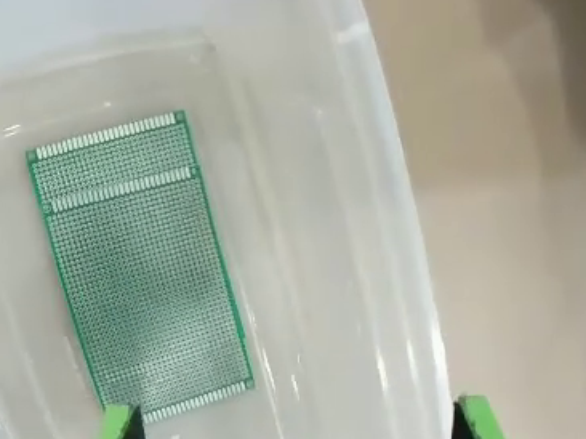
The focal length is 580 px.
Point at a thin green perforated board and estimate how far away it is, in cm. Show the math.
Pixel: (122, 196)
Edge pixels: (64, 292), (220, 250)
Size in the image = √((220 - 64)² + (292 - 250)²) = 162 px
Physical size ≈ 8.0 cm
Distance from the camera = focal length × physical size / size in the image = 580 × 8.0 / 162 = 28.6 cm
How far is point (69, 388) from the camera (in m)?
0.266
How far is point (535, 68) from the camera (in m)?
0.358
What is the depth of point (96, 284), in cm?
26.5
